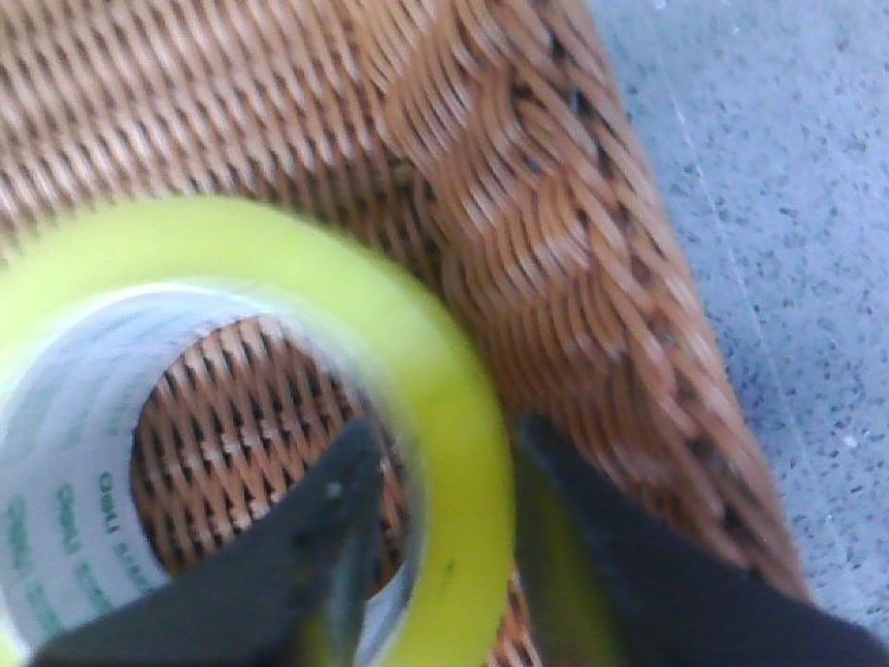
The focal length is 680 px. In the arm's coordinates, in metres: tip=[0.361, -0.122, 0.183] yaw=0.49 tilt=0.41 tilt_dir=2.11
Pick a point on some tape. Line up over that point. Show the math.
Tape: pixel (106, 298)
Going straight down, the gripper lands at: (443, 500)
Offset right in the image ≈ -0.058 m
Offset up in the image ≈ 0.032 m
Image right, in the arm's axes = (cos(yaw), sin(yaw)) = (cos(0.49), sin(0.49)) = (0.882, 0.471)
Image up, in the arm's axes = (-sin(yaw), cos(yaw)) = (-0.471, 0.882)
Move = offset right · image right + offset up · image up = -0.058 · (0.882, 0.471) + 0.032 · (-0.471, 0.882) = (-0.066, 0.001) m
New position = tip + move = (0.361, -0.122) + (-0.066, 0.001) = (0.295, -0.121) m
Length of the move = √((-0.066)² + 0.001²) = 0.066 m
Already lined up (within 0.02 m)? 0.066 ≥ 0.02, so no
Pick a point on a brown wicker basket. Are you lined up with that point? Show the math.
Brown wicker basket: pixel (452, 131)
Going straight down, the gripper lands at: (443, 500)
Offset right in the image ≈ 0.000 m
Offset up in the image ≈ 0.075 m
Image right, in the arm's axes = (cos(yaw), sin(yaw)) = (cos(0.49), sin(0.49)) = (0.882, 0.471)
Image up, in the arm's axes = (-sin(yaw), cos(yaw)) = (-0.471, 0.882)
Move = offset right · image right + offset up · image up = 0.000 · (0.882, 0.471) + 0.075 · (-0.471, 0.882) = (-0.035, 0.066) m
New position = tip + move = (0.361, -0.122) + (-0.035, 0.066) = (0.326, -0.056) m
Length of the move = √((-0.035)² + 0.066²) = 0.075 m
Lined up (within 0.02 m)? 0.075 ≥ 0.02, so no
